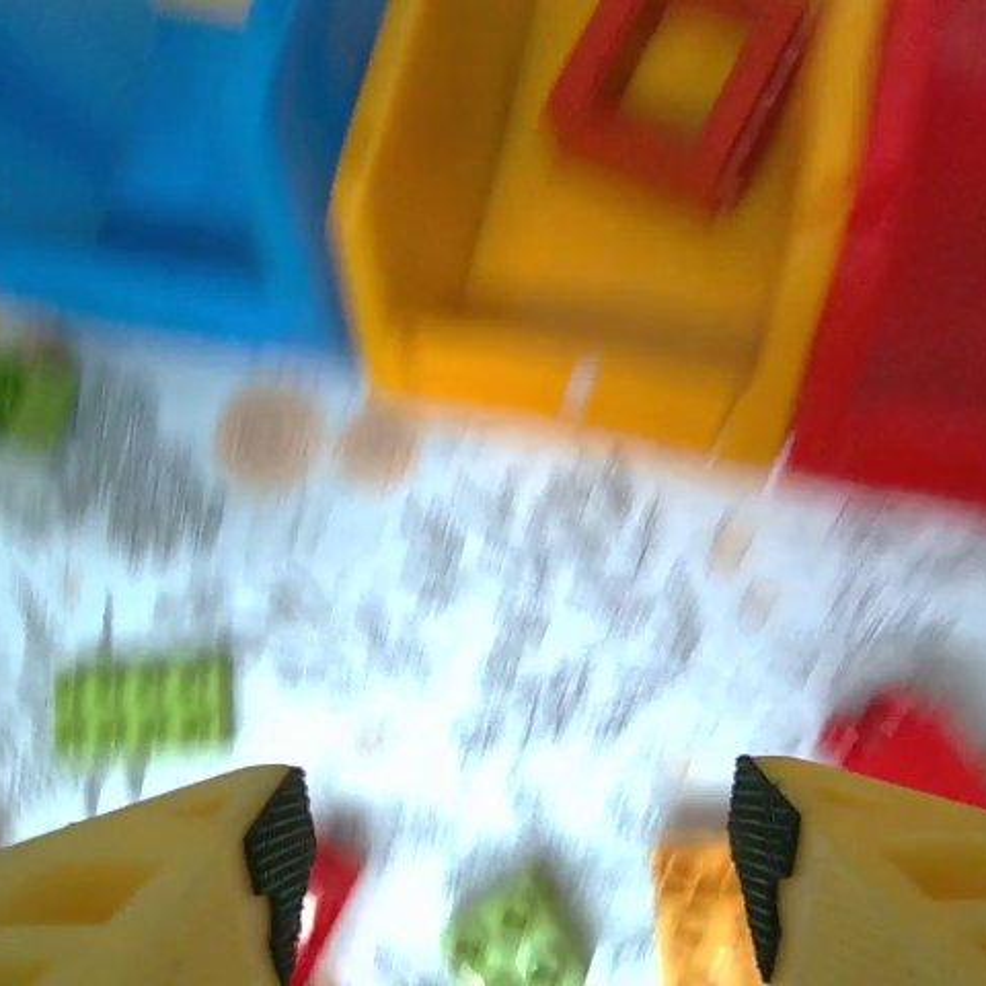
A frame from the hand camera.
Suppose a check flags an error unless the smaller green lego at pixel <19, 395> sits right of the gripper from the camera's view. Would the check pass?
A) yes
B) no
B
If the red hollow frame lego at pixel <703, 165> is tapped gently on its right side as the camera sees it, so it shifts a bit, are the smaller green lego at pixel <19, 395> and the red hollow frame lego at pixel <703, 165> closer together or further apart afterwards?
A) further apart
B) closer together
B
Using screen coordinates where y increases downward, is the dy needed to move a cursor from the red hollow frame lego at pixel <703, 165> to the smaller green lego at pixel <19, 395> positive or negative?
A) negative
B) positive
B
